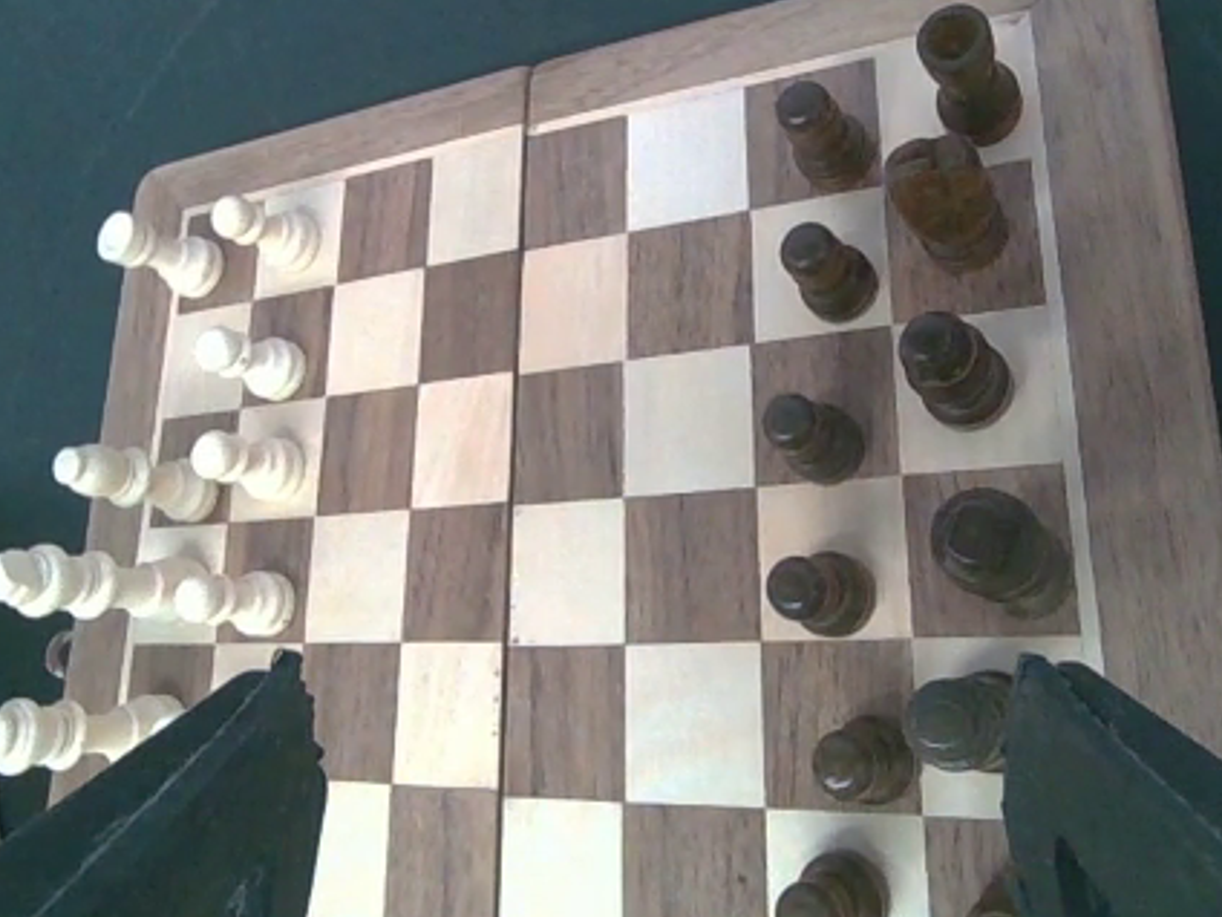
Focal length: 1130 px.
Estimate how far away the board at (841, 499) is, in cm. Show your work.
True size ≈ 20.4 cm
Endpoints: (298, 583), (1218, 441)
Apparent size = √((1218 − 298)² + (583 − 441)²) = 931 px
Distance = focal length × true size ÷ apparent size = 1130 × 20.4 ÷ 931 = 24.8 cm
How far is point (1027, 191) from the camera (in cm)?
22.1
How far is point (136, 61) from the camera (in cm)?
40.8
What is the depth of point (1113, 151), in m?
0.22
